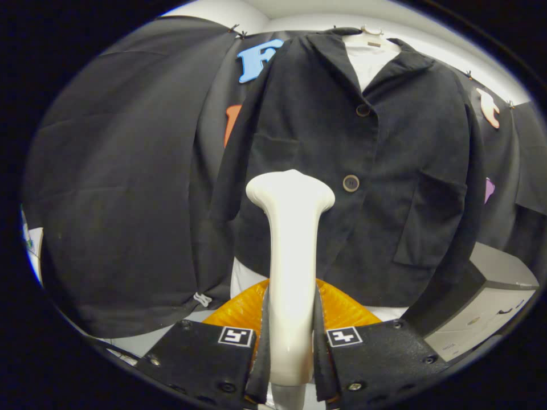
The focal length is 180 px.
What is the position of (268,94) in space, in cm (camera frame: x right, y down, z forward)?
(-1.6, -21.9, 26.3)

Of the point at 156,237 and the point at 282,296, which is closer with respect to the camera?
the point at 282,296

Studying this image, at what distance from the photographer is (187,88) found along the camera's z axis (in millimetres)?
571

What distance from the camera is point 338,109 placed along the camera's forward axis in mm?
216

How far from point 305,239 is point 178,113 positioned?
2.615ft

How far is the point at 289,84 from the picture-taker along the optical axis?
0.242m

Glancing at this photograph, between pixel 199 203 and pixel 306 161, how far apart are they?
2.402ft

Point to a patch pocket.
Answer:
(427, 222)

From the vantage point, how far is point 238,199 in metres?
0.319

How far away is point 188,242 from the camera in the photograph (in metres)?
0.880

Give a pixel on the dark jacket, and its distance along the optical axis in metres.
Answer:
[381, 171], 0.200 metres

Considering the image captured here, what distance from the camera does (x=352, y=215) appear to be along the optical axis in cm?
21.8

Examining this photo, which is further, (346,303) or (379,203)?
(379,203)

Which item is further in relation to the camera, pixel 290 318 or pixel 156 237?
pixel 156 237

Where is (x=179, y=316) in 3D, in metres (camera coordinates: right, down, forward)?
(-0.692, 0.874, 0.913)

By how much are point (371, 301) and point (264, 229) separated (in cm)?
21.2

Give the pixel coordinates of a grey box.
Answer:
(486, 296)

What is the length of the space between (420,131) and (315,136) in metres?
0.155

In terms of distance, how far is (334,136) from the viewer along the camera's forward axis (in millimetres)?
223

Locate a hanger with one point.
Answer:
(371, 37)

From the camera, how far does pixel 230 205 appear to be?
0.322m
